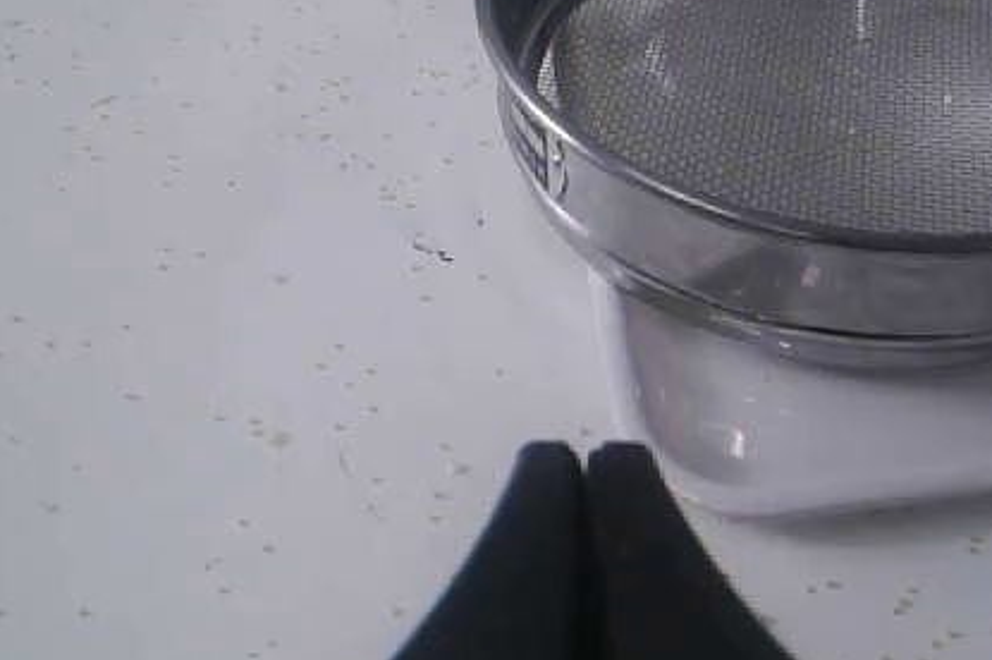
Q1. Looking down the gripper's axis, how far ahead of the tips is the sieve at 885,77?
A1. 0.242 m

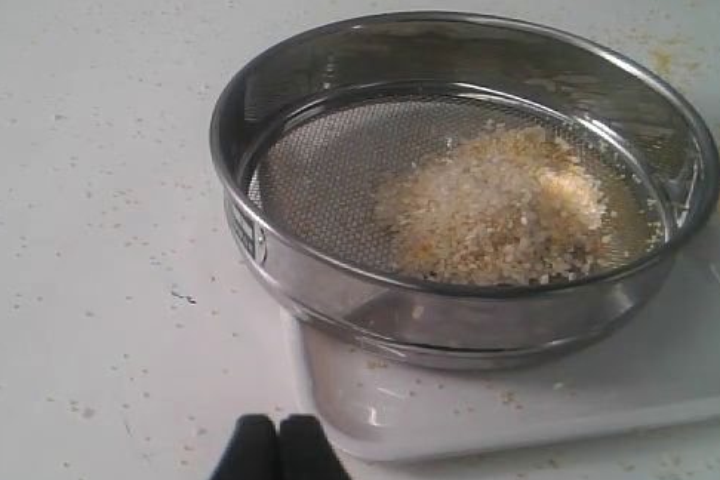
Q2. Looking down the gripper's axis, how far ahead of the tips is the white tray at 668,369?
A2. 0.152 m

